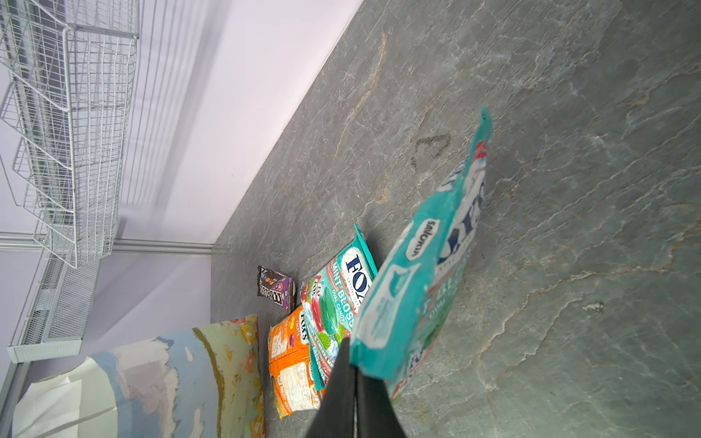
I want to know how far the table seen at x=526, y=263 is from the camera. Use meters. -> approximately 0.190 m
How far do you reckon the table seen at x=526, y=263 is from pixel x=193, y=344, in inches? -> approximately 17.6 in
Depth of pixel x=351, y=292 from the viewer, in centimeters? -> approximately 28.5 cm
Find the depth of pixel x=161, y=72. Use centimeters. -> approximately 44.4 cm
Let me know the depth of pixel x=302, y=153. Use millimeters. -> approximately 479 mm
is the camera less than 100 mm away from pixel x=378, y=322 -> yes
